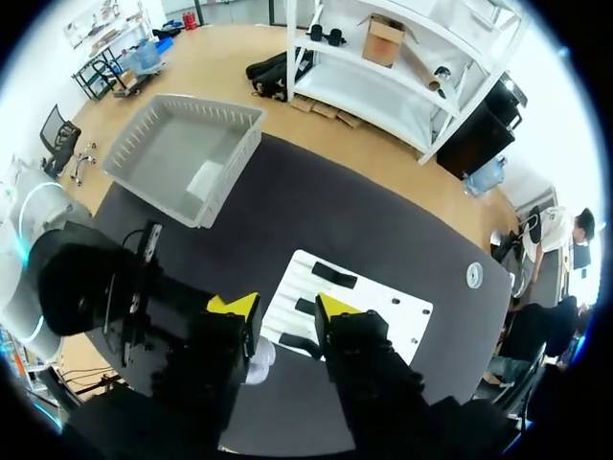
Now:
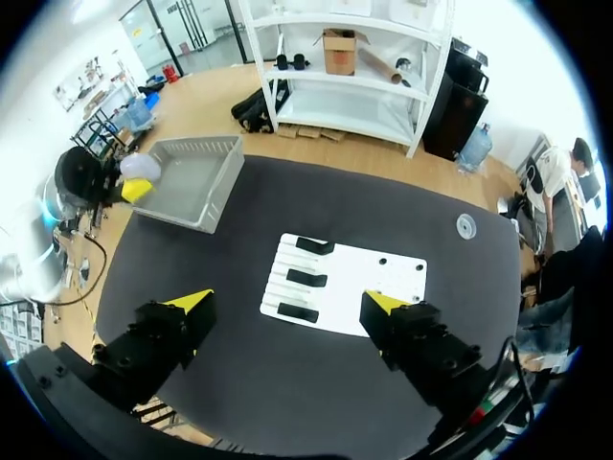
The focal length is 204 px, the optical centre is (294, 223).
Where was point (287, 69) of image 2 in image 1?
[320, 41]
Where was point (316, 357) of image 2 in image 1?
[308, 384]
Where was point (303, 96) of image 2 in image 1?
[327, 72]
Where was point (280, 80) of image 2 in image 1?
[306, 50]
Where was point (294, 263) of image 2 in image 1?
[305, 288]
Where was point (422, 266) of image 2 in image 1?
[428, 311]
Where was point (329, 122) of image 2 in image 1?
[348, 105]
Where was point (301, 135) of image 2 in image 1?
[315, 111]
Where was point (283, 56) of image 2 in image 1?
[318, 26]
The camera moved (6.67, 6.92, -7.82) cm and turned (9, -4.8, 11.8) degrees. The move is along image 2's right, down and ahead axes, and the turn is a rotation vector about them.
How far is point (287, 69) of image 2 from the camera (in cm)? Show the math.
Same point in image 1: (320, 41)
Lens distortion: too large to triangulate
Depth ≈ 108.5 cm
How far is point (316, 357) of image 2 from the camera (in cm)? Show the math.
Same point in image 1: (308, 384)
Lens distortion: too large to triangulate
Depth ≈ 29.6 cm
